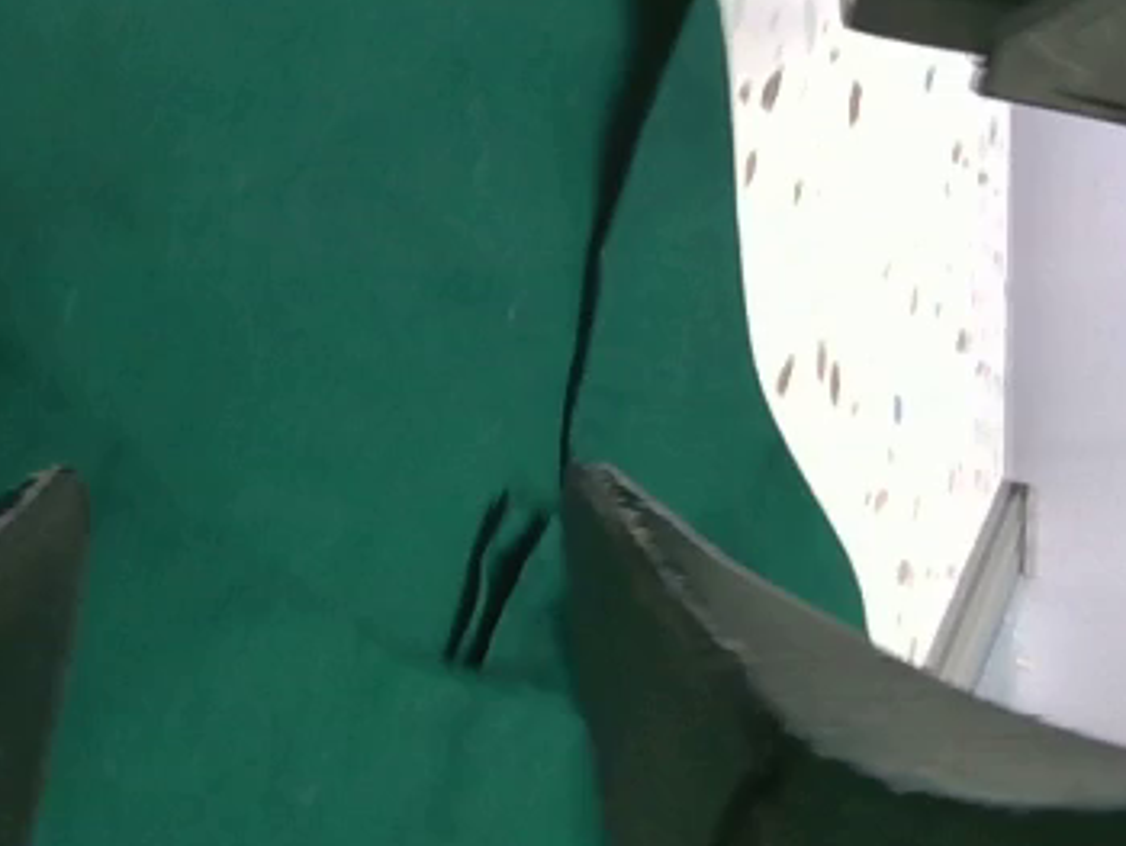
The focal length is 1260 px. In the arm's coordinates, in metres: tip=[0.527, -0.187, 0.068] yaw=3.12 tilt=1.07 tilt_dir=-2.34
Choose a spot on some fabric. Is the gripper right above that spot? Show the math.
Fabric: pixel (313, 223)
Where the gripper would land: (30, 404)
Offset right in the image ≈ 0.065 m
Offset up in the image ≈ 0.021 m
Image right, in the arm's axes = (cos(yaw), sin(yaw)) = (cos(3.12), sin(3.12)) = (-1.000, 0.022)
Image up, in the arm's axes = (-sin(yaw), cos(yaw)) = (-0.022, -1.000)
Move = offset right × image right + offset up × image up = 0.065 × (-1.000, 0.022) + 0.021 × (-0.022, -1.000) = (-0.065, -0.020) m
Goal = tip + move = (0.527, -0.187) + (-0.065, -0.020) = (0.462, -0.207) m
Distance to move = √((-0.065)² + (-0.020)²) = 0.068 m
Lined up (within 0.02 m)? 0.068 ≥ 0.02, so no
